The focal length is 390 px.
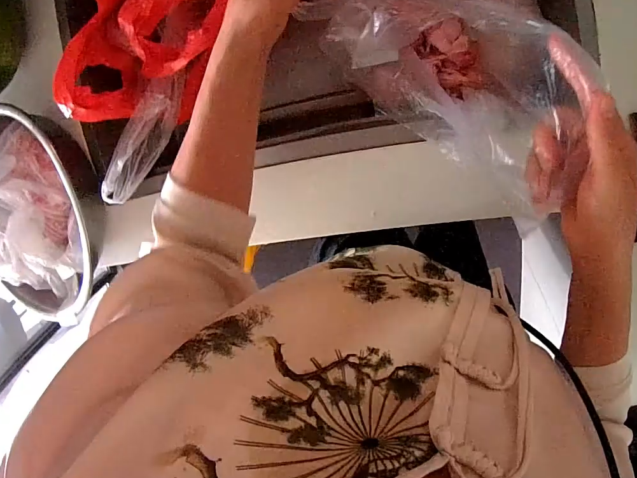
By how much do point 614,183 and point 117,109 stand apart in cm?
46.4

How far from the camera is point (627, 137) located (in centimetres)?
18.2

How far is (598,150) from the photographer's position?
18.5 cm

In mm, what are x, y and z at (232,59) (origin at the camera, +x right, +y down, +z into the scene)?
(-63, -130, 255)

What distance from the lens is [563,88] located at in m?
0.21

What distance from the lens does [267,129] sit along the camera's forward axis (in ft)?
2.01

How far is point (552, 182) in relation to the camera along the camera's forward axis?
223mm

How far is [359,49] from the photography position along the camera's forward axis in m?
0.32

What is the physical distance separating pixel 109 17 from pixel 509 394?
1.744 feet

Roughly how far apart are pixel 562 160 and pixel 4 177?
672 mm

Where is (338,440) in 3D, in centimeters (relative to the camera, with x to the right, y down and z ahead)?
(0.9, 9.4, 16.6)

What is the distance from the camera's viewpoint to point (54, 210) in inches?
18.63

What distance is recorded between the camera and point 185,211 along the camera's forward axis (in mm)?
300

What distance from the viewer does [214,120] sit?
0.920ft

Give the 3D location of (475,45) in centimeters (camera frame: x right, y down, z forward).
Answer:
(18.8, -24.2, 41.0)
